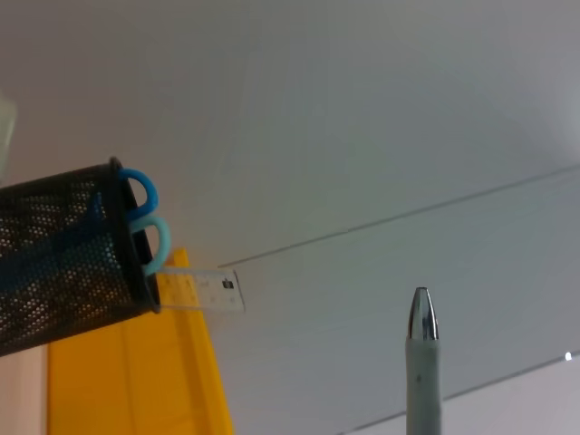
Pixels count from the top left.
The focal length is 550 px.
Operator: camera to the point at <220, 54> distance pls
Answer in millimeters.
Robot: 385 mm
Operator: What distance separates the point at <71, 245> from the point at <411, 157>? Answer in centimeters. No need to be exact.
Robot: 34 cm
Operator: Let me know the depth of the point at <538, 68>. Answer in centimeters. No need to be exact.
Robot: 48 cm
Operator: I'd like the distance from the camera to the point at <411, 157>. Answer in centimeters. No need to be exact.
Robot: 50 cm
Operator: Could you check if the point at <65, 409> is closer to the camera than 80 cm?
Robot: Yes
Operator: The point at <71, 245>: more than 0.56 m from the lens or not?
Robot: No
